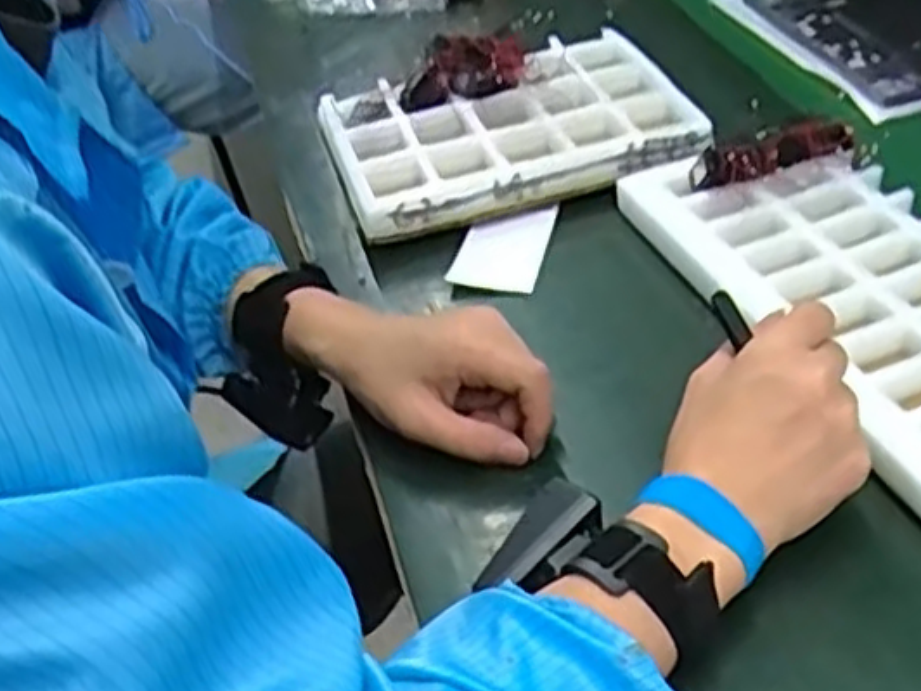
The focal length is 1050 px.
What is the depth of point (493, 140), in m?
0.763
